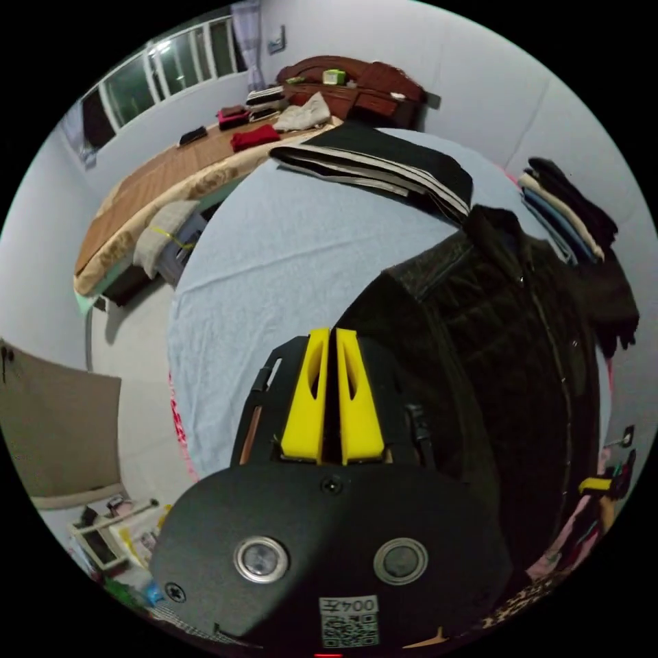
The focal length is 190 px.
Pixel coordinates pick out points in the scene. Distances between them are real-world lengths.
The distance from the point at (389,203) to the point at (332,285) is 17.3 cm.
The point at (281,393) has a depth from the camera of 7.9 cm.
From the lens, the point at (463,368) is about 16.8 cm away.
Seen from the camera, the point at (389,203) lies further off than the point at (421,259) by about 4.8 cm.
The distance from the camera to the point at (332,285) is 19.8 cm.
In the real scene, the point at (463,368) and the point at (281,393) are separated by 18.1 cm, point to point.
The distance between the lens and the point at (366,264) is 20.8 cm.
